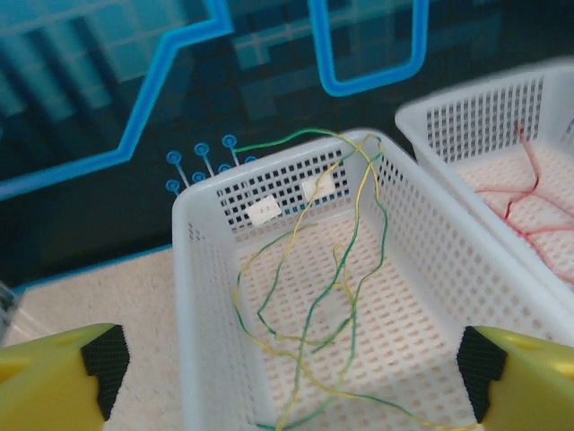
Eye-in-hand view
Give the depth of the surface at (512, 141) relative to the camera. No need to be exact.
49 centimeters

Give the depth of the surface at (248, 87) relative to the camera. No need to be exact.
41 centimeters

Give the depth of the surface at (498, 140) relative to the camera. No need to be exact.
48 centimeters

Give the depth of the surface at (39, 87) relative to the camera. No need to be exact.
36 centimeters

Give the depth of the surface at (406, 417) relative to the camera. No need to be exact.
29 centimeters

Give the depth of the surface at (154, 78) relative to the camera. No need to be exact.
38 centimeters

